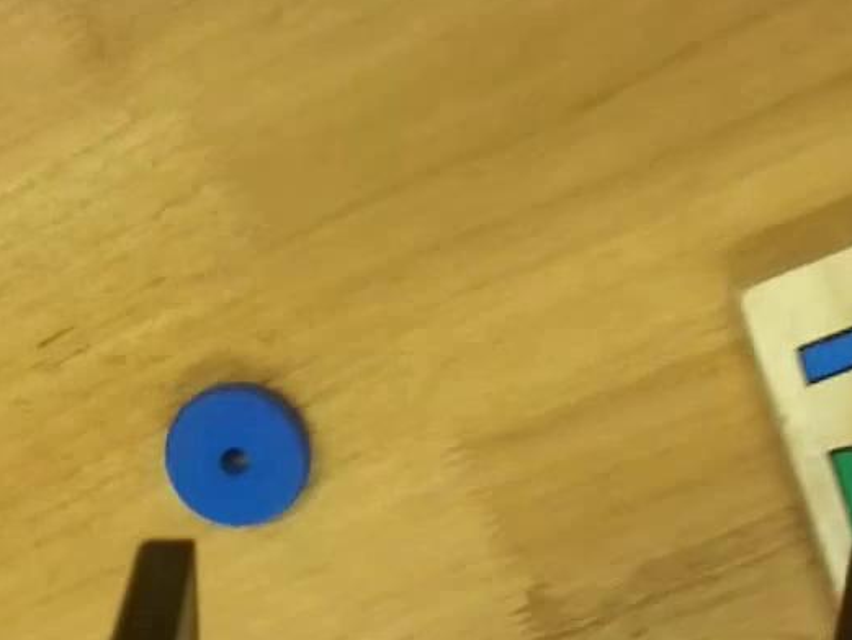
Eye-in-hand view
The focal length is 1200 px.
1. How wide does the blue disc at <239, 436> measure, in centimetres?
The span of the blue disc at <239, 436> from edge to edge is 3.8 centimetres.
